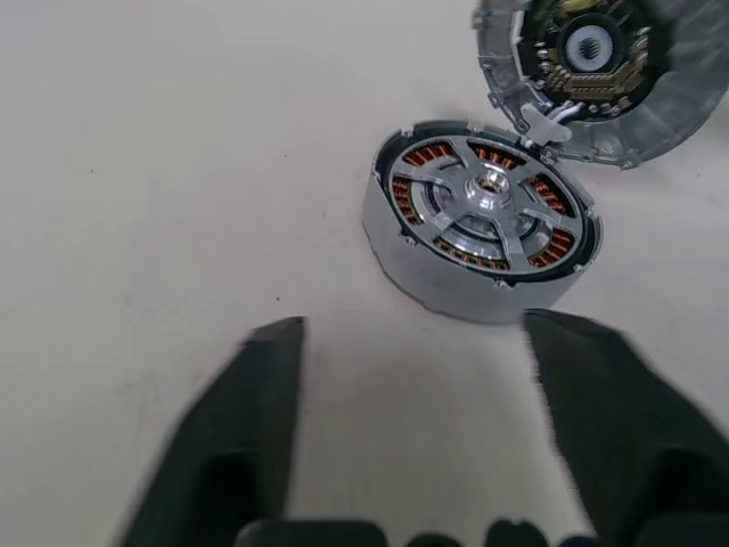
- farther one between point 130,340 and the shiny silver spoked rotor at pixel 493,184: the shiny silver spoked rotor at pixel 493,184
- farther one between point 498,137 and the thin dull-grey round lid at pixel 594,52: point 498,137
